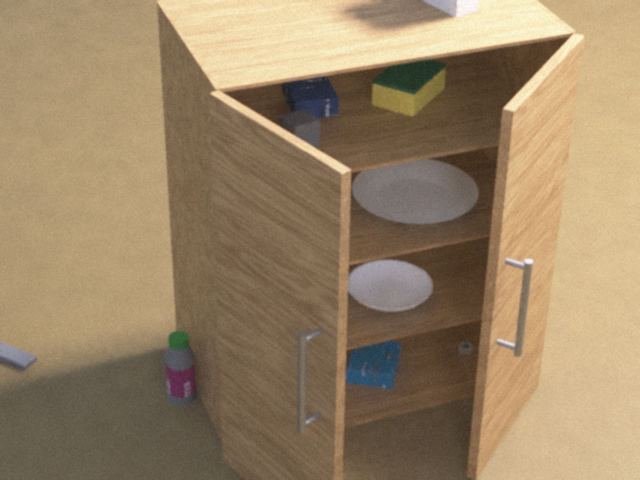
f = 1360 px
(1) Depth to the cube at (302,126), please. In meters, please. Reply in plain English.
Solution: Somewhere near 1.77 m.
(2) Checking: how far is the plate at (416,191) from my camera right now? In meters, please. Reply in plain English.
Solution: I'd estimate 1.98 m.
(3) what is distance of the bowl at (389,285) to the camera
In meters, please. Reply in plain English.
Solution: Estimated at 2.04 m.
(4) Distance of the box at (312,96) from camera < 3 m?
Solution: yes
(5) What distance is the surface at (173,163) from the camera at? In meters, please. Reply in plain English.
Solution: It's 1.93 m away.
(6) Report the depth value at the surface at (147,8). In meters, please. Reply in plain English.
Solution: Approximately 3.24 m.
